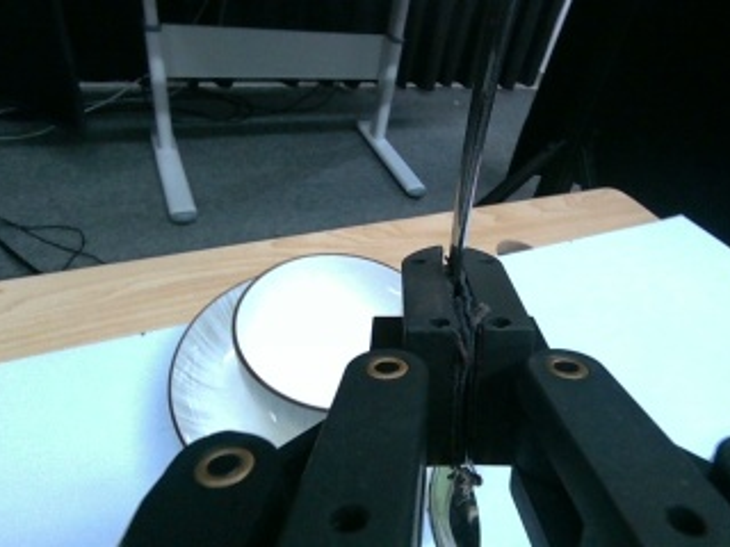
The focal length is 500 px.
**what is the distance from camera to the spot at pixel 108,185 minus the distance to the spot at pixel 302,429
[millimeters] Roughly is fine.**
roughly 1226 millimetres

**what is the distance from camera to the spot at pixel 195,167 minus the distance to the cup at 306,331
[millimeters] Roughly is fine.**
roughly 1299 millimetres

**what is the distance from camera to the spot at pixel 42,126 minus the distance to the spot at pixel 115,372
[millimeters] Roughly is fine.**
roughly 1335 millimetres

**what is the distance from camera to the spot at pixel 452,58 minus the distance to the spot at pixel 683,267
[millimeters] Roughly is fine.**
roughly 1861 millimetres

**Compute the norm of the vector from the cup at 306,331 to the spot at pixel 42,126. [millimeters] Roughly is fine.**
roughly 1740 millimetres

**How much is the distance from the spot at pixel 683,267 to the spot at pixel 115,372, in millimeters? Roughly is fine.**
roughly 523 millimetres

**how far is it the spot at pixel 452,58 to the spot at pixel 108,185
[millimeters] Roughly is fine.**
roughly 1655 millimetres

